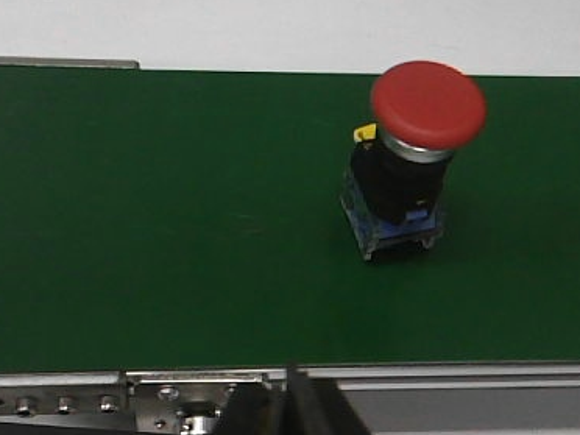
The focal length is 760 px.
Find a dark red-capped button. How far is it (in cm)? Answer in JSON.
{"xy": [426, 102], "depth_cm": 25.0}
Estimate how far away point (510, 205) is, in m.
0.332
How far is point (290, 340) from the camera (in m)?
0.289
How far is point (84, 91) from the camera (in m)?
0.345
